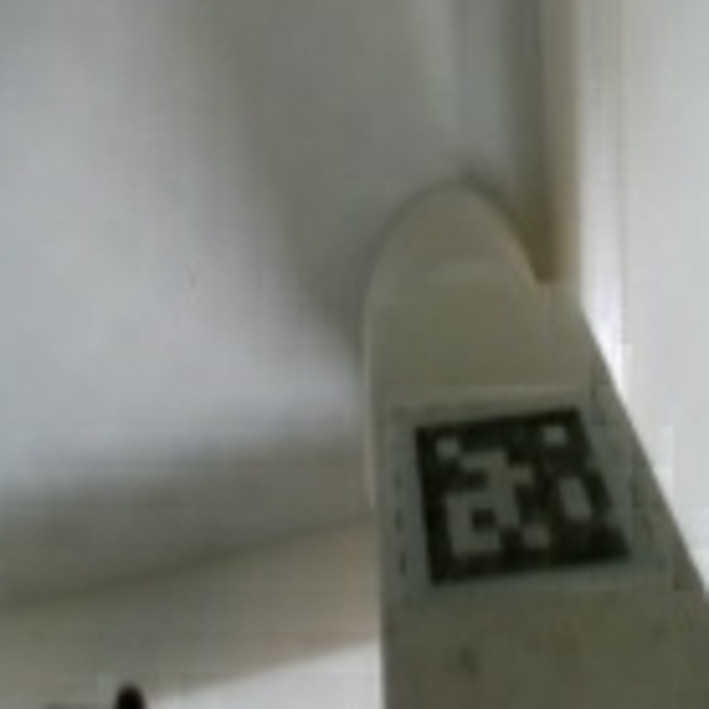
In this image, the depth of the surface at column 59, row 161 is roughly 146 millimeters.
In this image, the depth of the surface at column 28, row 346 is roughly 152 millimeters.
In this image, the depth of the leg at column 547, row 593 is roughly 76 millimeters.
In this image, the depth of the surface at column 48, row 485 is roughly 158 millimeters.
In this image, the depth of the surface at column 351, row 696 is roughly 138 millimeters.
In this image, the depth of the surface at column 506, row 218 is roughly 146 millimeters.
